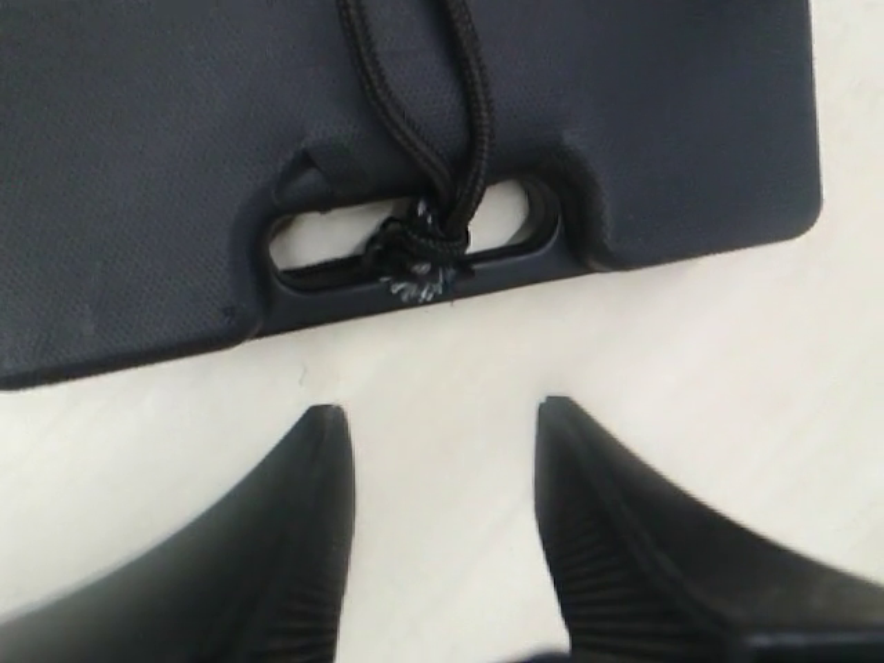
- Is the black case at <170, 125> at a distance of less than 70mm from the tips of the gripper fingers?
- no
